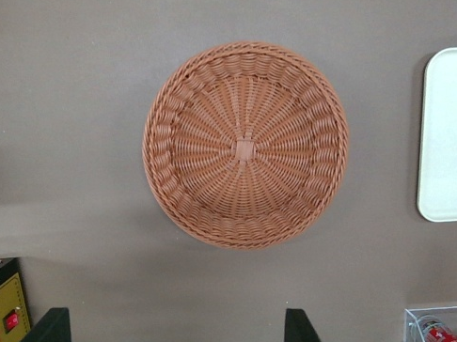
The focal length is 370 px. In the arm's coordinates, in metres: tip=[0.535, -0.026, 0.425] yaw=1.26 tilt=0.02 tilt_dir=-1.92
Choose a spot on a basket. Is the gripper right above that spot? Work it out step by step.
Basket: at (245, 141)
Going straight down, the gripper lands at: (203, 187)
Gap right in the picture: about 0.066 m
Gap up in the picture: about 0.069 m
Picture right, in the arm's axes = (cos(yaw), sin(yaw)) = (cos(1.26), sin(1.26)) = (0.306, 0.952)
Picture up, in the arm's axes = (-sin(yaw), cos(yaw)) = (-0.952, 0.306)
Move = gap right * picture right + gap up * picture up = 0.066 * (0.306, 0.952) + 0.069 * (-0.952, 0.306) = (-0.045, 0.084) m
Target = tip + move = (0.535, -0.026) + (-0.045, 0.084) = (0.490, 0.058) m
Length of the move = sqrt((-0.045)^2 + 0.084^2) = 0.095 m
Lined up (within 0.02 m)? 0.095 >= 0.02, so no
